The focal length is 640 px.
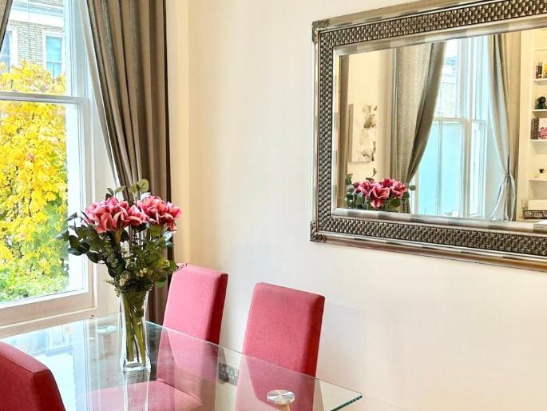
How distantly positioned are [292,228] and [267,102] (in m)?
0.59

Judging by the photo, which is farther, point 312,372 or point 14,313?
point 14,313

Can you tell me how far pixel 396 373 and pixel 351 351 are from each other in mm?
222

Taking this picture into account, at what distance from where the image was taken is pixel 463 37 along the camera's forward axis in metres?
2.26

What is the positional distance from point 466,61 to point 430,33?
0.18 meters

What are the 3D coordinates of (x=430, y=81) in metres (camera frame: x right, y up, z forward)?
(0.57, 0.45, 2.36)

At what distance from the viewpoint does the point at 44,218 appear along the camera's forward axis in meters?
3.01

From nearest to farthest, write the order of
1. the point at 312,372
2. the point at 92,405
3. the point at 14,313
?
the point at 92,405, the point at 312,372, the point at 14,313

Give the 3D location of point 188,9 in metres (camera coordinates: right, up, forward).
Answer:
(-0.44, 1.02, 3.33)

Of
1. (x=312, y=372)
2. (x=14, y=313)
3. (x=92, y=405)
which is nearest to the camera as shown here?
(x=92, y=405)

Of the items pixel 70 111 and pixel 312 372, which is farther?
pixel 70 111

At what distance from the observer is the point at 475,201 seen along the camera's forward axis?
2.26 meters

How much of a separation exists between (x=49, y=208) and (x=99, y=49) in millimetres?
790

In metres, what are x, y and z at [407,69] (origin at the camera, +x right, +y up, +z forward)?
(0.50, 0.51, 2.42)

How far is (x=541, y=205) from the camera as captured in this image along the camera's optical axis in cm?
210

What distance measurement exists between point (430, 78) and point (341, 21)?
1.55 ft

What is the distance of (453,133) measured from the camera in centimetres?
231

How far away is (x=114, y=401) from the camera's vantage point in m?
2.01

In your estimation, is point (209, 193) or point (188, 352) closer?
point (188, 352)

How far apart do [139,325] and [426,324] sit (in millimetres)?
1069

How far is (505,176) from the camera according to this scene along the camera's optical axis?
2.18 m

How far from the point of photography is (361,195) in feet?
8.53

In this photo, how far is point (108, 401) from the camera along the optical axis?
201cm
